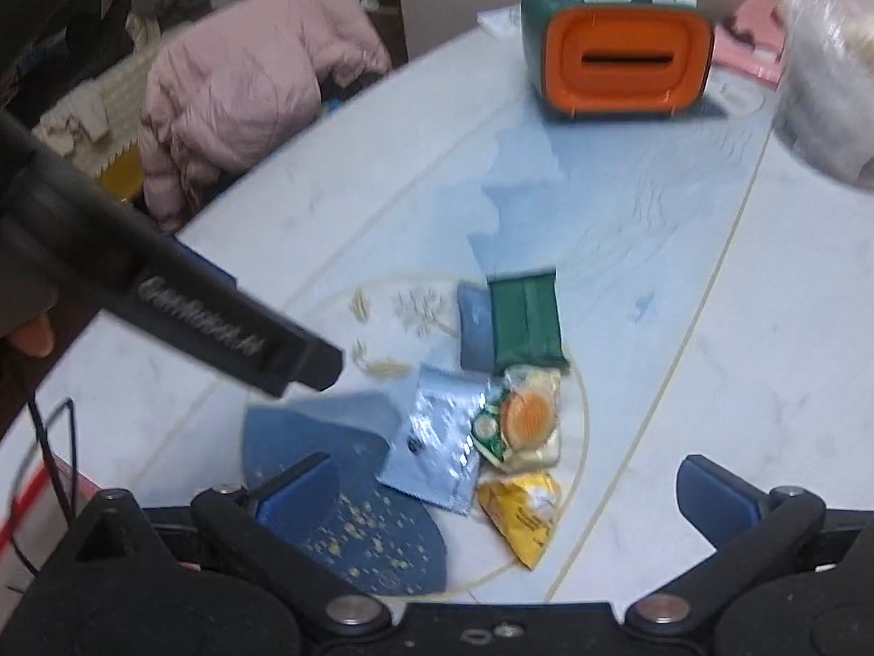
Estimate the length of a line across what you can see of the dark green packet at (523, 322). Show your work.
Actual size ≈ 4.7 cm
Opposite edges: (492, 325), (558, 319)
Apparent size = √((558 − 492)² + (325 − 319)²) = 66 px
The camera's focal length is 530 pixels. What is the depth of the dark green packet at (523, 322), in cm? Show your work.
Distance = focal length × actual size / apparent size = 530 × 4.7 / 66 = 37.7 cm
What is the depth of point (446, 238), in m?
0.441
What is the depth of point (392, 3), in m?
2.569
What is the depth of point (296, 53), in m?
0.864
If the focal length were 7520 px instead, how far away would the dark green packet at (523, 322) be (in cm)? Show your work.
Distance = focal length × actual size / apparent size = 7520 × 4.7 / 66 = 535.5 cm
